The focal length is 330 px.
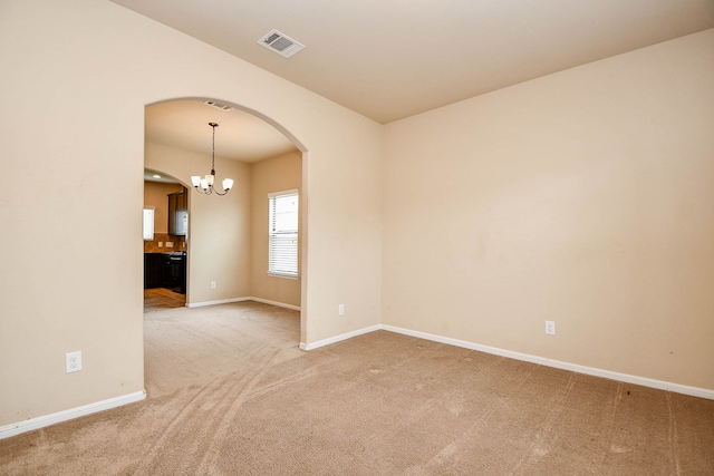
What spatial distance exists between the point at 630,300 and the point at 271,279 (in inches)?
212

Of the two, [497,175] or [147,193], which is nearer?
[497,175]

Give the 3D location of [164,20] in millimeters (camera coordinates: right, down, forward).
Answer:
(-1479, -1672, 2564)

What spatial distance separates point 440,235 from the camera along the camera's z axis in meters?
4.11

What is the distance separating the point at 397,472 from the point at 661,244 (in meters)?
2.79

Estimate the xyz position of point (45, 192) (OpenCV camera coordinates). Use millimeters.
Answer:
(-1980, -290, 2119)

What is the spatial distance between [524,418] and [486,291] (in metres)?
1.60

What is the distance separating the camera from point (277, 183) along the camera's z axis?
6.38 metres

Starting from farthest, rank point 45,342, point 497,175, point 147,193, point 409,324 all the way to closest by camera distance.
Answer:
point 147,193
point 409,324
point 497,175
point 45,342

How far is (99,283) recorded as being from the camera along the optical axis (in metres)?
2.30

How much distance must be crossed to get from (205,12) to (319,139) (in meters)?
1.63

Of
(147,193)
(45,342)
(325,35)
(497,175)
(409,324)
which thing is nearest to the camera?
(45,342)

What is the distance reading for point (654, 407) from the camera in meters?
2.42

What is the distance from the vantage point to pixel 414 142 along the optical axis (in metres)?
4.40

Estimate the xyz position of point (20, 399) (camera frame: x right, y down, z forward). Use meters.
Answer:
(-2.03, 0.98, 2.02)

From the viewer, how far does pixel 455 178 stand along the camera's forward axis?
3.99m

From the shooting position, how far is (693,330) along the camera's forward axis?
2.64 meters

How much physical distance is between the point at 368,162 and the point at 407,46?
1.79 metres

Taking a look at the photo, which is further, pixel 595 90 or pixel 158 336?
pixel 158 336

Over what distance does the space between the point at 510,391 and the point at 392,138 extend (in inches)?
133

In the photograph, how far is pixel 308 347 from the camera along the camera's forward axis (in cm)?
368

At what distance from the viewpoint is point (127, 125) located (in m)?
2.43

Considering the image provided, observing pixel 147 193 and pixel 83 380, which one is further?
pixel 147 193
